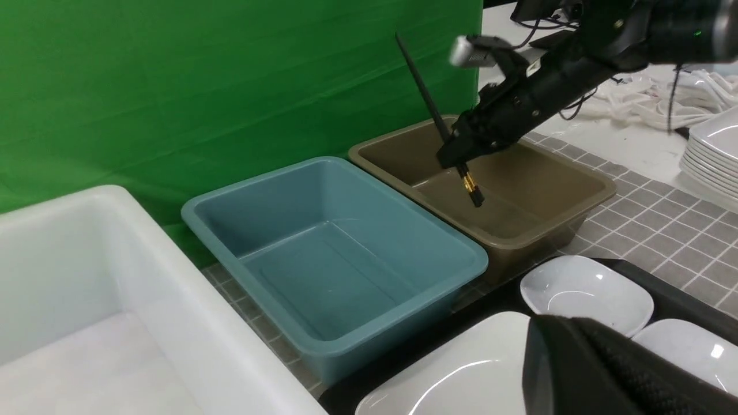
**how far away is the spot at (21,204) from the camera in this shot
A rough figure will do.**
20 inches.

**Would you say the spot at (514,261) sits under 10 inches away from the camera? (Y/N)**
N.

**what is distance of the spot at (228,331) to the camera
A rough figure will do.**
15 inches.

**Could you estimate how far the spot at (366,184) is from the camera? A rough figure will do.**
26 inches.

